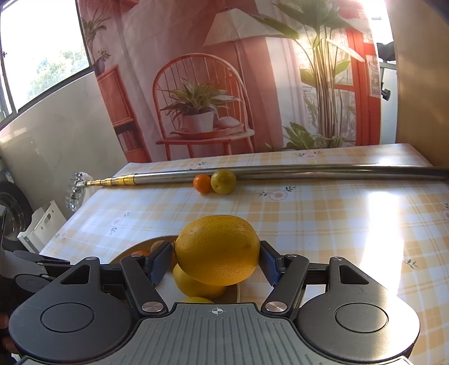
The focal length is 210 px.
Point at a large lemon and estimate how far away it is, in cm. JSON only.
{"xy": [215, 248], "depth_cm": 11.6}
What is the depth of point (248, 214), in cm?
33.1
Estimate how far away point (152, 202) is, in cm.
43.1
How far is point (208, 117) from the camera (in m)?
0.805
